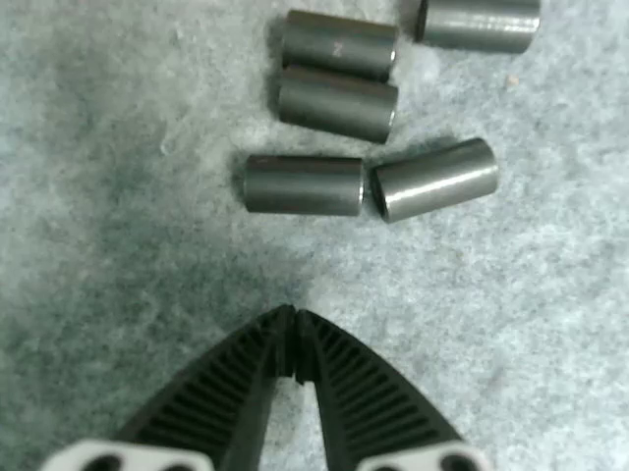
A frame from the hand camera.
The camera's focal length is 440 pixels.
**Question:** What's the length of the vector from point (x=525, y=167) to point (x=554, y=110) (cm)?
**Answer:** About 2.2 centimetres.

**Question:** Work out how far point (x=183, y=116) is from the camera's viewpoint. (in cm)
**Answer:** About 14.7 centimetres.

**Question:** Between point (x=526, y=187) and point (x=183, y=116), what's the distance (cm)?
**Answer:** About 11.5 centimetres.

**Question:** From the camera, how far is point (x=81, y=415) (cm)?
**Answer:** About 13.3 centimetres.

